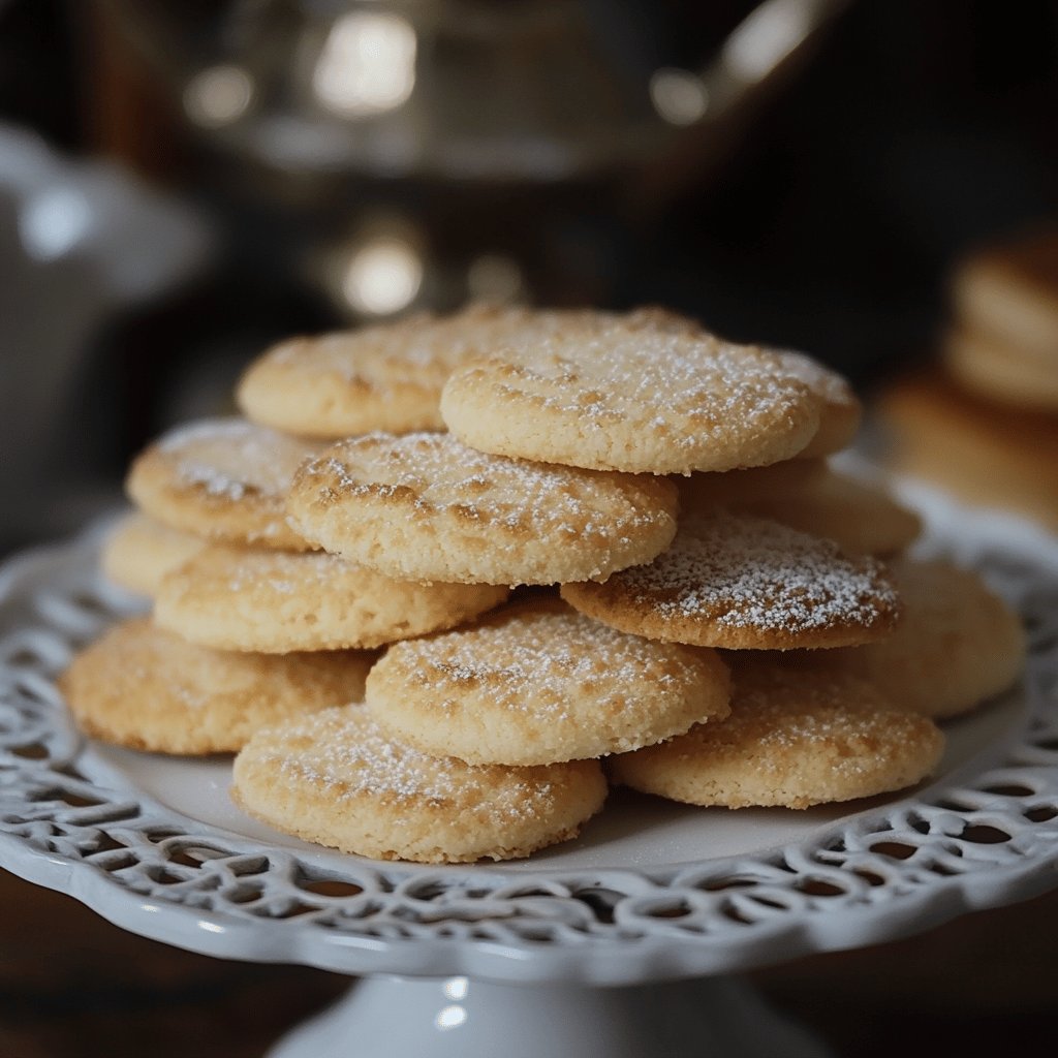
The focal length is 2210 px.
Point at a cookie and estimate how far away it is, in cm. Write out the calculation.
Location: (475, 514)
Opposite edges: (291, 497), (675, 529)
Size in pixels = sqrt((675 - 291)^2 + (529 - 497)^2) = 385 px
Actual size ≈ 6.4 cm
Depth = focal length * actual size / size in pixels = 2210 * 6.4 / 385 = 36.7 cm
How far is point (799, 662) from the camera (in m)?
0.41
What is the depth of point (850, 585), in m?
0.39
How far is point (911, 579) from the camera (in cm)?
44.4
